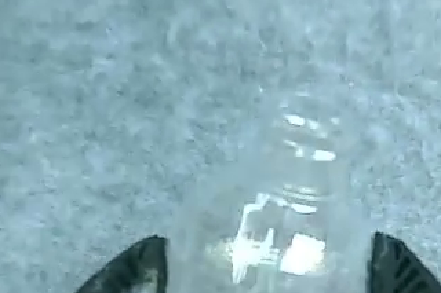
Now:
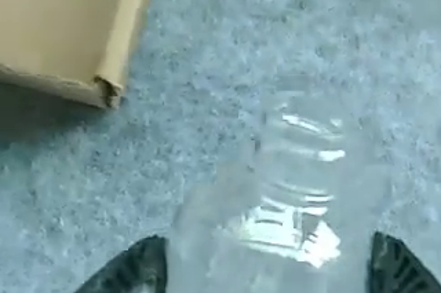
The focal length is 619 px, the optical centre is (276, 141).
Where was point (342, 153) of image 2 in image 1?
moved
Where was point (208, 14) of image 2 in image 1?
out of view
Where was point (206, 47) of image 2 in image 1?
out of view
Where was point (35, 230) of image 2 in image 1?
out of view
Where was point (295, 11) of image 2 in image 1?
out of view
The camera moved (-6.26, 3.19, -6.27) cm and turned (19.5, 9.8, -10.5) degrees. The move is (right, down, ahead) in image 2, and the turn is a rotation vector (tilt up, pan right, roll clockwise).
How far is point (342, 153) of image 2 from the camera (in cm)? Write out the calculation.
Same point in image 1: it moved, so can't triangulate
Depth by eye ≈ 22.0 cm
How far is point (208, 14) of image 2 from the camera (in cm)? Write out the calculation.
Same point in image 1: out of view, so can't triangulate
Depth by eye ≈ 21.6 cm
